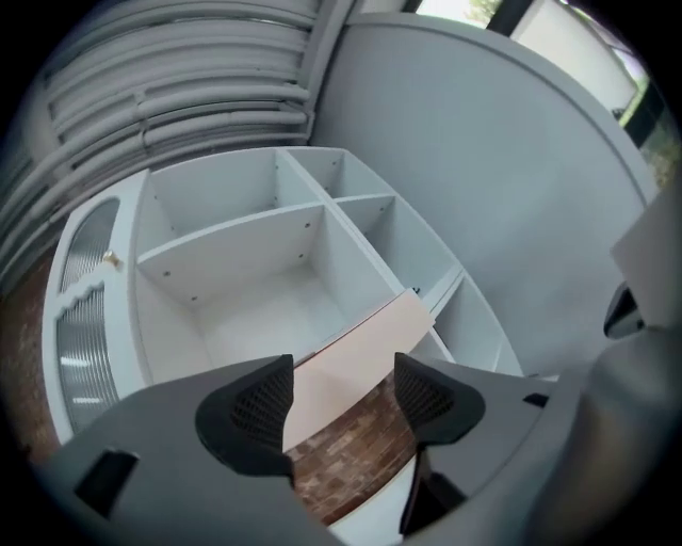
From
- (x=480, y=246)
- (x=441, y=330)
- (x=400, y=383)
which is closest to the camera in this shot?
(x=400, y=383)

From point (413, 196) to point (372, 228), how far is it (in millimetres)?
380

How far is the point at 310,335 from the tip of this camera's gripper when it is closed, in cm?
35.6

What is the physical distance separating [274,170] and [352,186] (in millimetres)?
310

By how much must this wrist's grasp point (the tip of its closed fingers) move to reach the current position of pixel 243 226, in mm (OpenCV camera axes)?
(-190, -140, 151)

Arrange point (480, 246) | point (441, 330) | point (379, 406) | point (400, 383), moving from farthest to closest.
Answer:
point (480, 246) → point (441, 330) → point (379, 406) → point (400, 383)

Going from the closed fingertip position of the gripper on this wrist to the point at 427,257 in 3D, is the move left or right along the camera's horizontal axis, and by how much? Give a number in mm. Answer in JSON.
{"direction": "right", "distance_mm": 271}

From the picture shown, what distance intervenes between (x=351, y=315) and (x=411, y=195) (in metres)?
0.721

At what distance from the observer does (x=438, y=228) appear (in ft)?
2.441

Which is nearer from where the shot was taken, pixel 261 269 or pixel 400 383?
pixel 400 383

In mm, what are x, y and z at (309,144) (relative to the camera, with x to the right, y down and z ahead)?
(-301, -1152, 1193)

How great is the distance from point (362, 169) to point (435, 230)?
0.489m

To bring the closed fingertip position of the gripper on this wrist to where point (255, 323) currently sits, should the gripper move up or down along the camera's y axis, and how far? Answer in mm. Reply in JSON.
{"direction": "down", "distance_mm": 82}

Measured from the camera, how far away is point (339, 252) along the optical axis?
376 millimetres

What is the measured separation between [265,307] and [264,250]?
0.170m

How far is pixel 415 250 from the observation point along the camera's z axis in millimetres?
524

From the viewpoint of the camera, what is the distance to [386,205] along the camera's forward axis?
51.9 centimetres

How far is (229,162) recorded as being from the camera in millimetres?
363

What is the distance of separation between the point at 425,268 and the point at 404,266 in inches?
3.37

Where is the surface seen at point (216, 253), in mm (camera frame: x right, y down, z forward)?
(-245, -40, 265)

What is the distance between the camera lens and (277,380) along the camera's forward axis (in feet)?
0.227

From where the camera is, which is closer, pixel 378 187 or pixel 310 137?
pixel 378 187

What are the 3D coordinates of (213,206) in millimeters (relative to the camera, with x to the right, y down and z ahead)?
(-438, -228, 434)

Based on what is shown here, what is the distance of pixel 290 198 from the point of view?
46.5 cm

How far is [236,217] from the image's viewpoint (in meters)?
0.526

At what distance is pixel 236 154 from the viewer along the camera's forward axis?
355 mm

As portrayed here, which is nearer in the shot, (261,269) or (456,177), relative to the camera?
(261,269)
